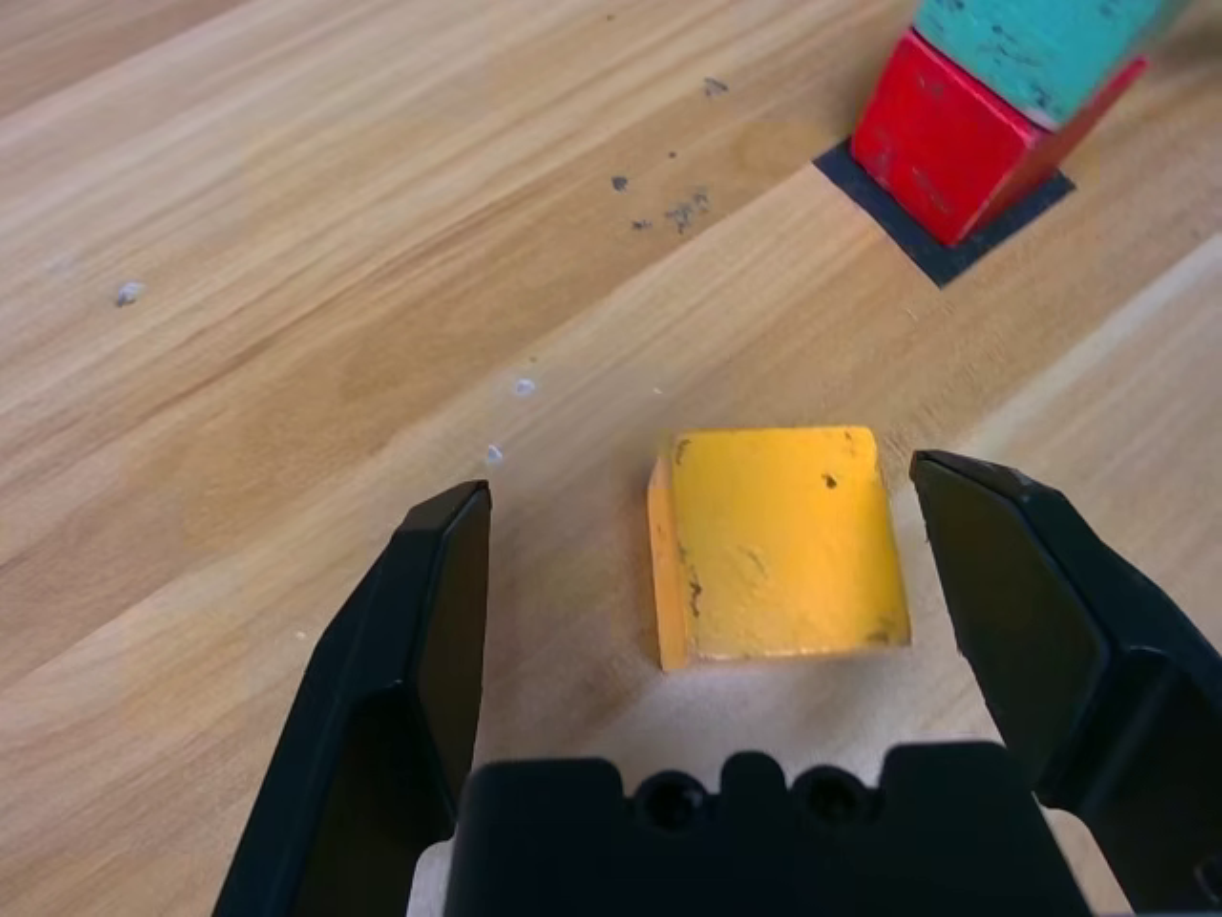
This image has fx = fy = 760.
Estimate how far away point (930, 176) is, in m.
0.184
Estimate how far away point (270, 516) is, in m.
0.166
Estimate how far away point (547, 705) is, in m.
0.156
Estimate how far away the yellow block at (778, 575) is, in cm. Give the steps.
Real span: about 3.9 cm
Edges: (765, 431), (786, 653)
Span in pixels = sqrt((786 - 765)^2 + (653 - 431)^2) = 223 px
Distance from the camera = focal length * real span / span in pixels = 760 * 3.9 / 223 = 13.3 cm
